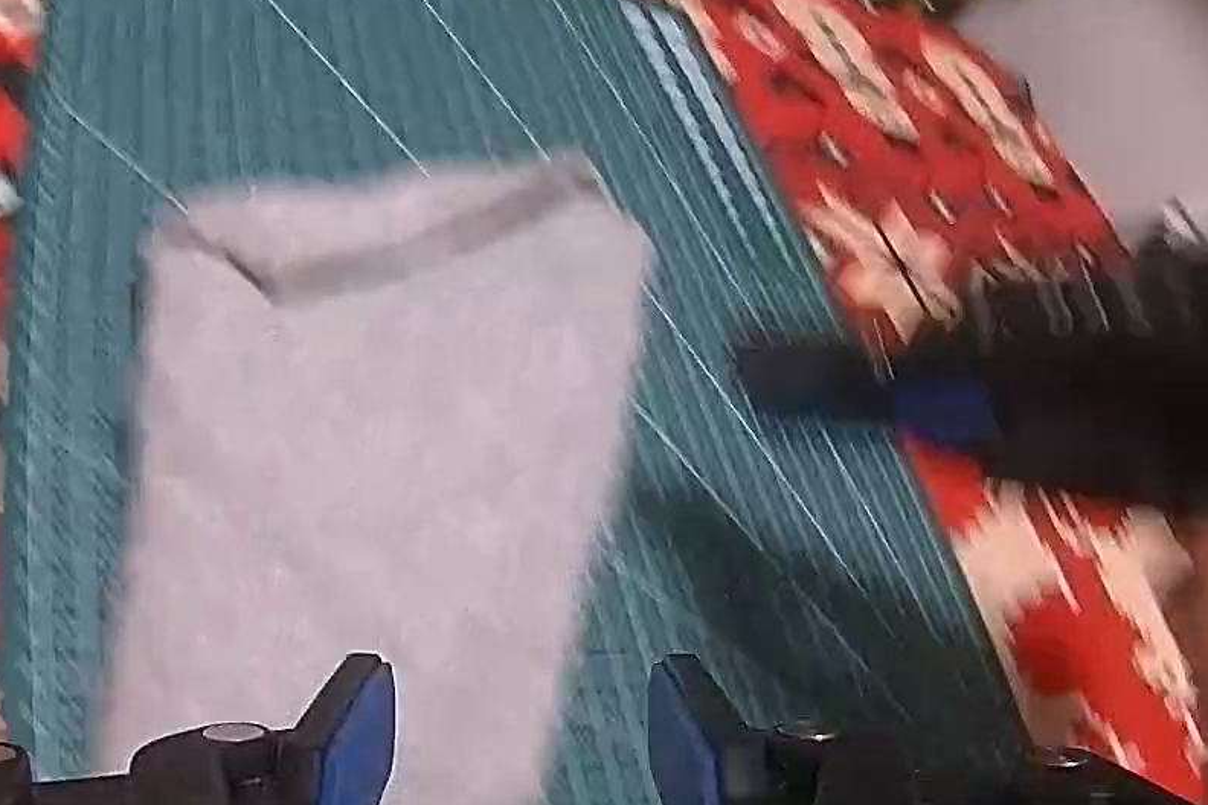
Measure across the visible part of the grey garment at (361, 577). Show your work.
Physical size: about 10.6 cm
Opposite edges: (122, 554), (578, 598)
Size in the image = sqrt((578 - 122)^2 + (598 - 554)^2) = 458 px
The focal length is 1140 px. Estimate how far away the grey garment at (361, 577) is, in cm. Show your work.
Distance from the camera = focal length * physical size / size in the image = 1140 * 10.6 / 458 = 26.4 cm
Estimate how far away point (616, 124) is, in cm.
44.2
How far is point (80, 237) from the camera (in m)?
0.288
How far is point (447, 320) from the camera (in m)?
0.291
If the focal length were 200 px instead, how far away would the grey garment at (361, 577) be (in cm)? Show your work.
Distance from the camera = focal length * physical size / size in the image = 200 * 10.6 / 458 = 4.6 cm
